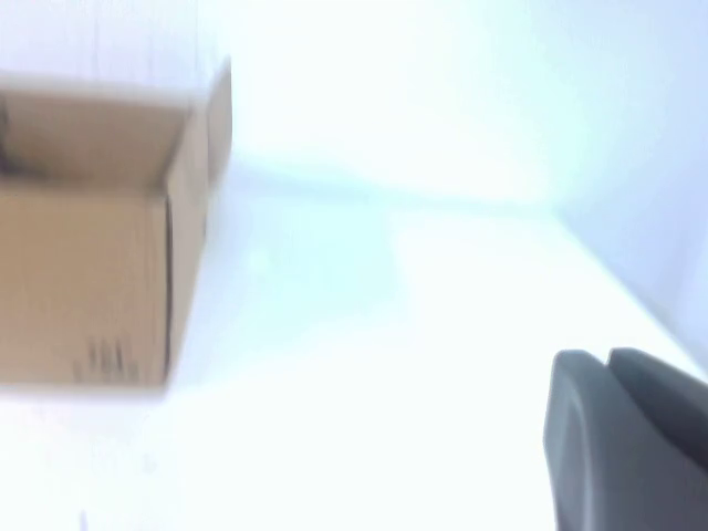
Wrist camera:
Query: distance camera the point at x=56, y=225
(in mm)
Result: 370 millimeters
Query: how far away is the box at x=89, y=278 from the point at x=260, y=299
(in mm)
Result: 181 millimeters
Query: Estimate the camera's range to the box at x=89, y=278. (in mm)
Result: 386 millimeters
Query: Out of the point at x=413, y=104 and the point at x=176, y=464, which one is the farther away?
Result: The point at x=413, y=104
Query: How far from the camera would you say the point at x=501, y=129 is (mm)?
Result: 791 millimeters
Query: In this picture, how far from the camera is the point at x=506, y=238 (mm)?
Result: 742 millimeters
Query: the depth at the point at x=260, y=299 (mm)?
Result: 549 millimeters
